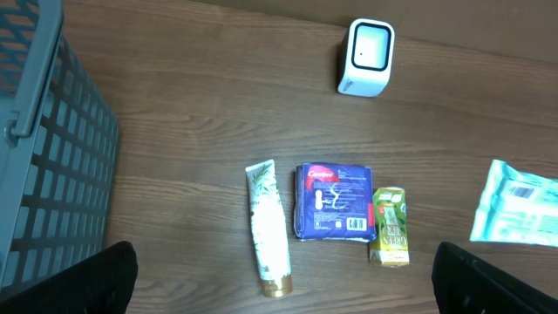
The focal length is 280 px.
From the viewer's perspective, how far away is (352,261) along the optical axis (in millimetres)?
499

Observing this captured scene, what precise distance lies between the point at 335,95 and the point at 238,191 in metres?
0.273

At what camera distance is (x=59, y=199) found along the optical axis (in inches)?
11.51

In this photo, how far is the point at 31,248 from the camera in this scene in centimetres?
24.9

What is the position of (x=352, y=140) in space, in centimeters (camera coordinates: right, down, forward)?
(14.1, -3.3, 55.7)

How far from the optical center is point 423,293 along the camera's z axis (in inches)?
19.85

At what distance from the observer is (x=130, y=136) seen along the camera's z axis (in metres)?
0.492

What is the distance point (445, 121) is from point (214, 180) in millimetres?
497

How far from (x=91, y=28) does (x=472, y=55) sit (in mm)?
817

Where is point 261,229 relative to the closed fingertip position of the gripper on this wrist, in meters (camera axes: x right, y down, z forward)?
(-0.029, 0.079, 0.347)

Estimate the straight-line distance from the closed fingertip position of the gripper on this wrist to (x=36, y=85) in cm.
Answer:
25.1

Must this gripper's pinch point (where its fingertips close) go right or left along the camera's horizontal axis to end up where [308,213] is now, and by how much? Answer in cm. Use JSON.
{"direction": "right", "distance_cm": 4.5}

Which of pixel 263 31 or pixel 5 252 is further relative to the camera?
pixel 263 31

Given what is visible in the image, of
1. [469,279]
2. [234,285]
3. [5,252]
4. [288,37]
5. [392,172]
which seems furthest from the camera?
[288,37]

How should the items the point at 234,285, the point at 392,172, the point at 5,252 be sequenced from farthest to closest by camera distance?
the point at 392,172, the point at 234,285, the point at 5,252

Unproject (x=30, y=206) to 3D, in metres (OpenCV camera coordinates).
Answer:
(-0.217, 0.042, 0.242)

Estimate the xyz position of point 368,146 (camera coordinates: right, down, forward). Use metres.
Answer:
(0.173, -0.021, 0.560)

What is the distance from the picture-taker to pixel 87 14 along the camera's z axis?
0.534m

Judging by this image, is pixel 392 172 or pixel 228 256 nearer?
pixel 228 256

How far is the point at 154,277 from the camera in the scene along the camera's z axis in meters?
0.445

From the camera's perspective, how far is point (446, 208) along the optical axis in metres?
0.553

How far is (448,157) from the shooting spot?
1.910 feet

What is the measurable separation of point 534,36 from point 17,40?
0.908m

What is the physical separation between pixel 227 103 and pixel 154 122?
13.4 centimetres

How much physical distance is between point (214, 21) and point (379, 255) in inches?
21.33

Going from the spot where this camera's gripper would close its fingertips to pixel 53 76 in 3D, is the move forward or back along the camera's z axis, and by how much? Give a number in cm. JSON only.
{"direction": "forward", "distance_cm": 17.0}
